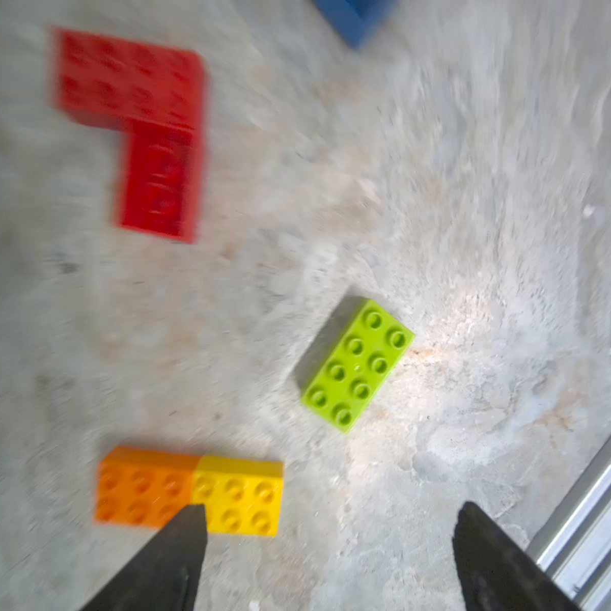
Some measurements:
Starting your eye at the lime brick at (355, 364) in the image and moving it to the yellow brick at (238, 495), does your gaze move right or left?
left
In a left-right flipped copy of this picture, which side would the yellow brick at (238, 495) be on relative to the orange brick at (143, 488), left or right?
left
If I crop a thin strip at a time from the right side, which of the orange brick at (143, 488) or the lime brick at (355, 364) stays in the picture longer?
the orange brick
